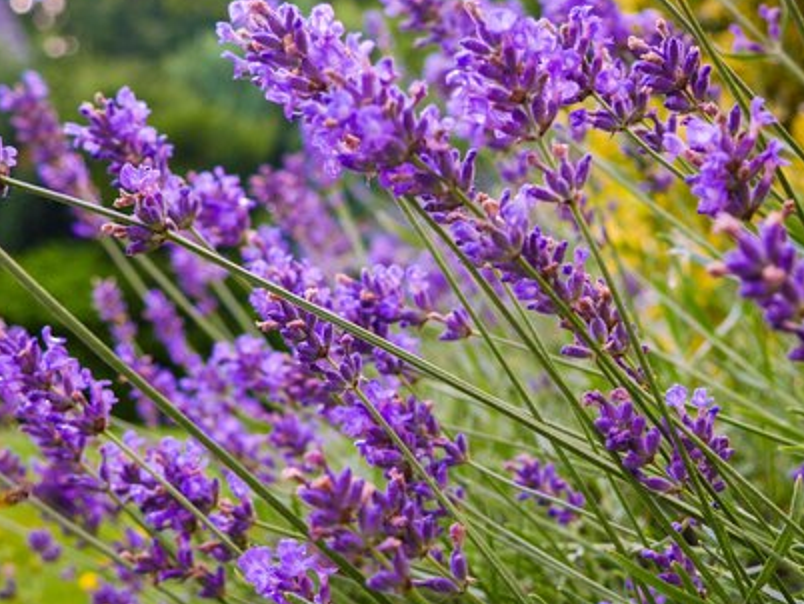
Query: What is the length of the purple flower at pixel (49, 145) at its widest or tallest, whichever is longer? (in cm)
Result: 5.6
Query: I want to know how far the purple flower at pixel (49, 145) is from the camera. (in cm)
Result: 56.5
